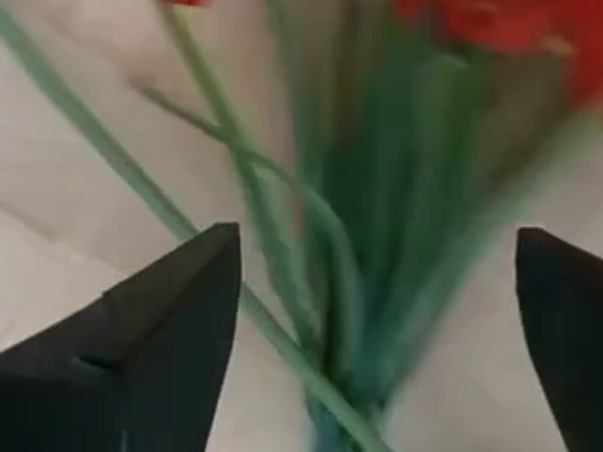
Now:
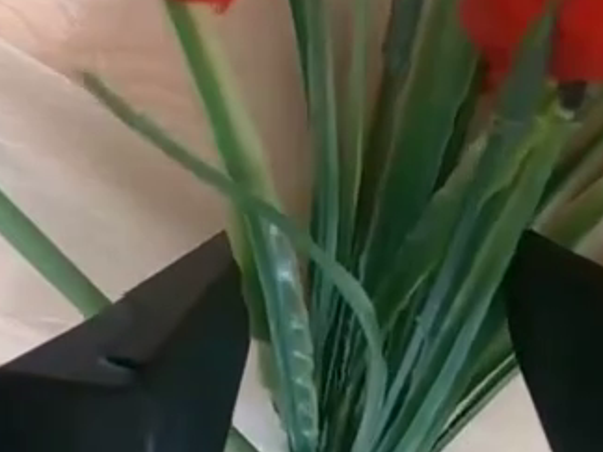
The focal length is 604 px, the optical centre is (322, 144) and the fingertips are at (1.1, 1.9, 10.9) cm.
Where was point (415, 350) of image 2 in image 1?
[379, 247]
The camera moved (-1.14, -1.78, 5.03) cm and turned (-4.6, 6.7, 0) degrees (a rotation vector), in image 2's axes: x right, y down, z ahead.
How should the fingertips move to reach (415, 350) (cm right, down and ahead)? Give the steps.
Same point in image 1: (379, 247)
Lens distortion: small
With the camera's turn undone = (379, 247) rotated by (4.6, -6.7, 0) degrees = (308, 197)
Shift in y = 197 - 350 = -153 px
Pixels from centre = 197 - 144 = 53 px
Depth = (focal length * move down - pixels from centre * move ahead) / shift = (604 * (-1.78) - 53 * 5.03) / (-153) = (-1075.12 - 266.59) / (-153) = -1341.71 / (-153) = 8.8 cm
Right of the camera = (x - centre x) * depth / focal length = (415 - 322) * 8.8 / 604 = 1.4 cm
Down from the camera = (y - centre y) * depth / focal length = (350 - 144) * 8.8 / 604 = 3.0 cm
Offset = (right, down, depth) - fingertips = (1.4, 3.0, 8.8) - (1.1, 1.9, 10.9) = (0.3, 1.1, -2.1) cm
Would closing now pinch that exact spot? yes
